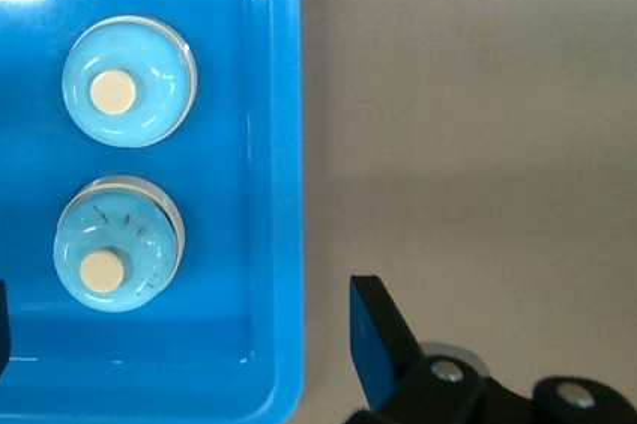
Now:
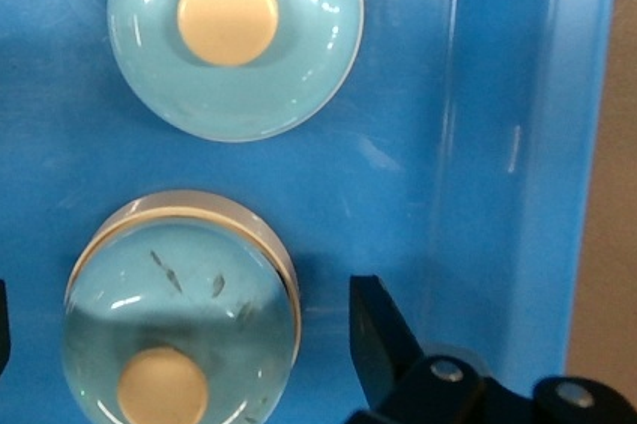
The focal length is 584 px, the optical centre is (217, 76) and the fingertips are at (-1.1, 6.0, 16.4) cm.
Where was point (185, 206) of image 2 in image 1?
[113, 183]
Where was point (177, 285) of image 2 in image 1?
[106, 220]
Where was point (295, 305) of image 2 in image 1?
[174, 228]
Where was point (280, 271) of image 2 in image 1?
[163, 209]
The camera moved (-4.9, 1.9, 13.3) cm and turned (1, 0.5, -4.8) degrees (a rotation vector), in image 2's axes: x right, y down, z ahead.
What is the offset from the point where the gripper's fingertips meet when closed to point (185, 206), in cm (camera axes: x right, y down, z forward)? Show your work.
Same point in image 1: (113, 183)
Lens distortion: small
Corrected for the turn = (113, 183) rotated by (-1, -0.5, 4.8) degrees = (98, 184)
Disparity in x = 98 - 185 = -87 px
Pixels from centre = 98 - 217 = -119 px
Depth = (focal length · move right - pixels from centre · move ahead) / disparity = (584 · (-4.9) - (-119) · 13.3) / (-87) = (-2861.6 - (-1582.7)) / (-87) = -1278.9 / (-87) = 14.7 cm
Right of the camera = (x - centre x) · depth / focal length = (185 - 217) · 14.7 / 584 = -0.8 cm
Down from the camera = (y - centre y) · depth / focal length = (206 - 76) · 14.7 / 584 = 3.3 cm
From the fingertips = (right, down, depth) - fingertips = (-0.8, 3.3, 14.7) - (-1.1, 6.0, 16.4) = (0.3, -2.7, -1.7) cm
If I closed now, would that point be between the fingertips? no
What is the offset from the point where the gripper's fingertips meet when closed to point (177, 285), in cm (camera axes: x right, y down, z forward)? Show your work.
Same point in image 1: (106, 220)
Lens distortion: small
Corrected for the turn = (106, 220) rotated by (-1, -0.5, 4.8) degrees = (88, 221)
Disparity in x = 88 - 177 = -89 px
Pixels from centre = 88 - 217 = -129 px
Depth = (focal length · move right - pixels from centre · move ahead) / disparity = (584 · (-4.9) - (-129) · 13.3) / (-89) = (-2861.6 - (-1715.7)) / (-89) = -1145.9 / (-89) = 12.9 cm
Right of the camera = (x - centre x) · depth / focal length = (177 - 217) · 12.9 / 584 = -0.9 cm
Down from the camera = (y - centre y) · depth / focal length = (285 - 76) · 12.9 / 584 = 4.6 cm
From the fingertips = (right, down, depth) - fingertips = (-0.9, 4.6, 12.9) - (-1.1, 6.0, 16.4) = (0.2, -1.4, -3.5) cm
If I closed now, would that point be between the fingertips? maybe
